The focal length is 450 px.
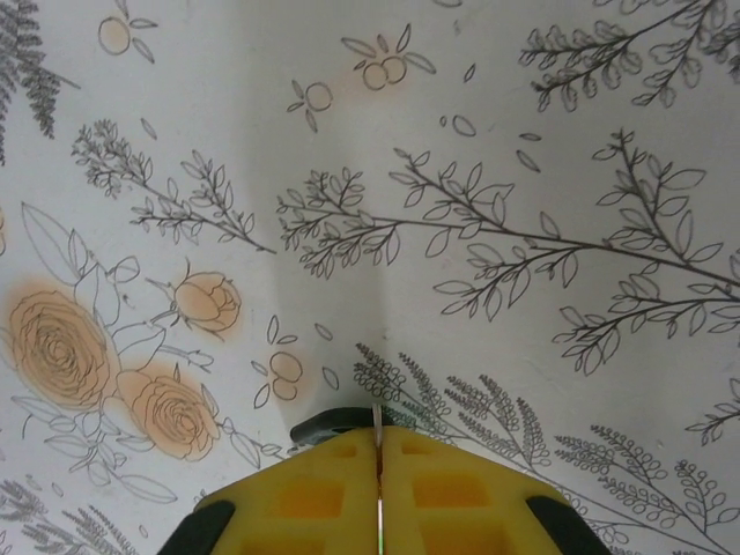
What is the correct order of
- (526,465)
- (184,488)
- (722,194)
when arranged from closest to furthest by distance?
(722,194)
(526,465)
(184,488)

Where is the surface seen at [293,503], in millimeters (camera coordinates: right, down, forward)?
(-13, 36, 72)

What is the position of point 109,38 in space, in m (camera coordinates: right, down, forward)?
(-0.061, -0.055, 0.104)

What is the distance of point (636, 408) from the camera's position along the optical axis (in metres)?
0.093

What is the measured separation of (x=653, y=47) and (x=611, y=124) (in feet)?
0.044

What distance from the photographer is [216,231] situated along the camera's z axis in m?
0.109

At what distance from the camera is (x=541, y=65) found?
8.2 cm

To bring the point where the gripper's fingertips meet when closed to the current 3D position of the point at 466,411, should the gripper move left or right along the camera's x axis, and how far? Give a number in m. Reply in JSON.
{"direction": "right", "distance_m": 0.020}

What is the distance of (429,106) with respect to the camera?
0.089 m

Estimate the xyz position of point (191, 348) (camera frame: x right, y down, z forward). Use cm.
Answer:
(-4.9, 1.9, 12.0)

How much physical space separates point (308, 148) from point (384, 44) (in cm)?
2.6

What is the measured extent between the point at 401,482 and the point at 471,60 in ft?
0.247

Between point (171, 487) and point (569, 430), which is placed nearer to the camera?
point (569, 430)

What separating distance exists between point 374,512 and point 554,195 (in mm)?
65

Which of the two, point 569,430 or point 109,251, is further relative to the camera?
point 109,251

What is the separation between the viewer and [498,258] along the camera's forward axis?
9.3cm

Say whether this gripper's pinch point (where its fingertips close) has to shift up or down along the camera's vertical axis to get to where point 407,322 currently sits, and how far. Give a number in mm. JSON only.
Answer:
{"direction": "up", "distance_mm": 26}

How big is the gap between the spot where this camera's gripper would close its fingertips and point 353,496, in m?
0.028

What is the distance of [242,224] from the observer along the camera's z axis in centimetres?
10.7

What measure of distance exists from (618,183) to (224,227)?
0.085 meters

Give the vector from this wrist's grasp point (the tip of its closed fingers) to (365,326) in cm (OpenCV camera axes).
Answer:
(-0.3, -2.4, 1.2)

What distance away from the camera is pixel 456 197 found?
9.2 cm

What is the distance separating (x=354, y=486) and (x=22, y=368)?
0.425 ft

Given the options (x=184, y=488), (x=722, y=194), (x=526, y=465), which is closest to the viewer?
(x=722, y=194)

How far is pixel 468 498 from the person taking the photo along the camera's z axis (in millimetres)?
71

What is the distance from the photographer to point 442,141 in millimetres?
90
